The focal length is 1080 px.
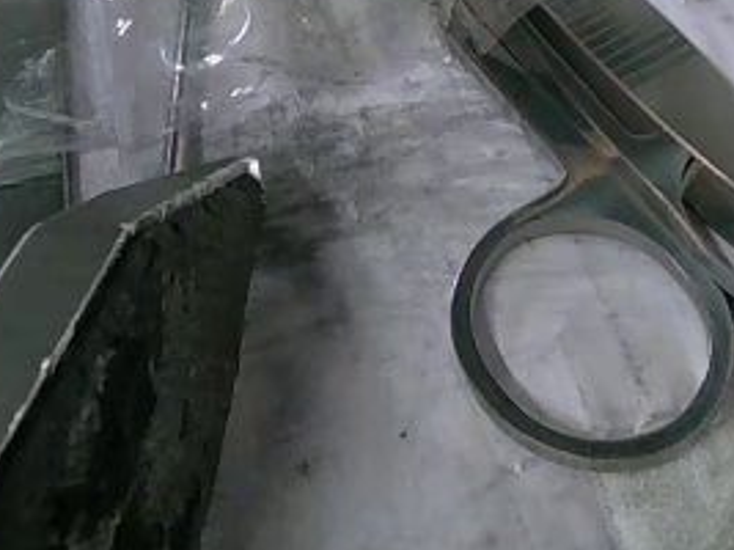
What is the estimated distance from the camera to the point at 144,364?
0.251 ft

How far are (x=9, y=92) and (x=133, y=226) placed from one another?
45 millimetres

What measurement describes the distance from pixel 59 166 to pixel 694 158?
6.2 centimetres

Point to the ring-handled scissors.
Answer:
(685,235)

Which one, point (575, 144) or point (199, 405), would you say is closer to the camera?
point (199, 405)

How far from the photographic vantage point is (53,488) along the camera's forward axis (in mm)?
66

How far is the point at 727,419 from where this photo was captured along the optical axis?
0.090 m

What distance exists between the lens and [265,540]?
9.2cm

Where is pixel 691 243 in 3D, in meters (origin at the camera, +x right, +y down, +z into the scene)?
(0.030, -0.003, 0.099)

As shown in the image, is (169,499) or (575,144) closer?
(169,499)

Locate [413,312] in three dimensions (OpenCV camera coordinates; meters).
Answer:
(0.005, 0.003, 0.102)

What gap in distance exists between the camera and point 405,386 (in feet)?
0.322

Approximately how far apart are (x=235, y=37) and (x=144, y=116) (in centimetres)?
1.3

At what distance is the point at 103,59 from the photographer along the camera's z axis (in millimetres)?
119

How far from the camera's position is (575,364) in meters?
0.096

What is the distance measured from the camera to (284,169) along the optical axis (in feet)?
0.359

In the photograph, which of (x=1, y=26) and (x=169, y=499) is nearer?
(x=169, y=499)

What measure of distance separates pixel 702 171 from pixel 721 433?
1.01 inches
